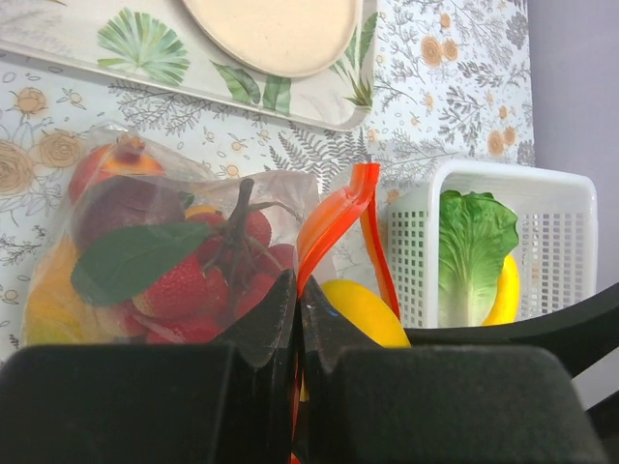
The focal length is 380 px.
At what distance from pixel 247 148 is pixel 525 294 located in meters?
0.510

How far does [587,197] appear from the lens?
20.63 inches

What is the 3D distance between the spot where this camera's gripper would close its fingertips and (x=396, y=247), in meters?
0.295

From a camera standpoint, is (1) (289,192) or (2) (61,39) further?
(1) (289,192)

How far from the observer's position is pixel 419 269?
0.369m

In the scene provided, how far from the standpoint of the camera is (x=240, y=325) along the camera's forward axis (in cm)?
9.0

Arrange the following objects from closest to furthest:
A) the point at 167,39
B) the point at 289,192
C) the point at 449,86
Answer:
1. the point at 167,39
2. the point at 289,192
3. the point at 449,86

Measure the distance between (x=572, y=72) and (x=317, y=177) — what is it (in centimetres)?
51.3

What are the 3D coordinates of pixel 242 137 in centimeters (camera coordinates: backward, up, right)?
(-36.9, 9.5, -5.8)

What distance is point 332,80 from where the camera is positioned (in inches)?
16.37

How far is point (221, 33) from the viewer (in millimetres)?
337

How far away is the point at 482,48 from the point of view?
55.9 cm

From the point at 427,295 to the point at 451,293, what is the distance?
8.3cm

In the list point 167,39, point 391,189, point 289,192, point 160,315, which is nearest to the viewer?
point 160,315

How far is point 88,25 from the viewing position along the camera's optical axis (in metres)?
0.294

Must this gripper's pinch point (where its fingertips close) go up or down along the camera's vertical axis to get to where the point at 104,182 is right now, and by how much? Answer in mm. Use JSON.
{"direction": "up", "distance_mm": 56}

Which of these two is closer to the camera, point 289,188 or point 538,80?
point 289,188

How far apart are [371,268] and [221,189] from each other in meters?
0.211

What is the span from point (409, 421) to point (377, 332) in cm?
11.8

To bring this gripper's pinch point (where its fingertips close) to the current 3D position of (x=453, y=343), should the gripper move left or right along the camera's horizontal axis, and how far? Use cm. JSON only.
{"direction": "right", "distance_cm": 6.7}

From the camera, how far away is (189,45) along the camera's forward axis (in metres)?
0.334

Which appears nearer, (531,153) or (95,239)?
(95,239)

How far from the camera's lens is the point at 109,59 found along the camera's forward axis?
304 mm

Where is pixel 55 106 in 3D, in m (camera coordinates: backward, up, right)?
(-0.290, 0.100, -0.191)

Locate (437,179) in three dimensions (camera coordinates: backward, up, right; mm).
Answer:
(-359, 53, 129)

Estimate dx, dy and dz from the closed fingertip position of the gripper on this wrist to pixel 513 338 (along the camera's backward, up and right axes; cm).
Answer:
(0.0, -2.3, 8.5)

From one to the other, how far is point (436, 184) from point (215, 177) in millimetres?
209
